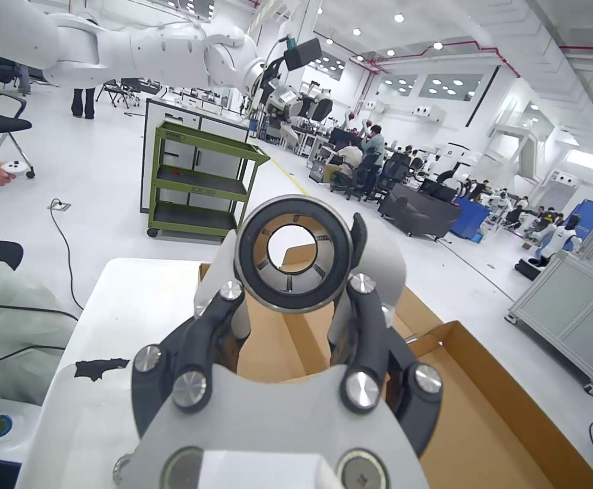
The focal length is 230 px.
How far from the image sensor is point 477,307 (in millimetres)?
2187

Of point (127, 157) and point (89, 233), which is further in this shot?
point (127, 157)

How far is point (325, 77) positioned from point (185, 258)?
21.109 feet

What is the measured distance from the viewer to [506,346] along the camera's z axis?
179.1 cm

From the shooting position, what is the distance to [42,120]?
2580mm

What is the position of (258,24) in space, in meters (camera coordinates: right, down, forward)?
(-0.892, -5.182, 4.846)

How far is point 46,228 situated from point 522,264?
534.0 cm

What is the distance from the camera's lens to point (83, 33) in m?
0.332

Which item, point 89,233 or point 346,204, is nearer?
point 89,233

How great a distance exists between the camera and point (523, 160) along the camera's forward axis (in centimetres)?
427.5

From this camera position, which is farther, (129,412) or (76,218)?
(76,218)

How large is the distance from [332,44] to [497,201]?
215.46 inches

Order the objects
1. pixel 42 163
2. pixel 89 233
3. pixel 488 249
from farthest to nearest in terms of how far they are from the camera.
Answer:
pixel 488 249, pixel 42 163, pixel 89 233

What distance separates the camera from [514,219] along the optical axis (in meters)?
4.482

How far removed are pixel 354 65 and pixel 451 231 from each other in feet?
16.566

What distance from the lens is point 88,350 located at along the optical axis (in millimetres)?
382

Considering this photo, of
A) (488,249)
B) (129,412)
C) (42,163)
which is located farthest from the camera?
(488,249)

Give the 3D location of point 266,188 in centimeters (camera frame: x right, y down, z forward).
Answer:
(-40.7, -74.0, 296.5)

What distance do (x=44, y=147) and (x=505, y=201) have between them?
6.906 meters

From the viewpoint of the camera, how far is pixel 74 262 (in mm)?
1158

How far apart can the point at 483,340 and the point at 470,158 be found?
208.6 centimetres

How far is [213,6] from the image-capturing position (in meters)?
4.895

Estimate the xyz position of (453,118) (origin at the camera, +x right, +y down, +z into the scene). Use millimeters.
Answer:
(3855, -3090, 5361)
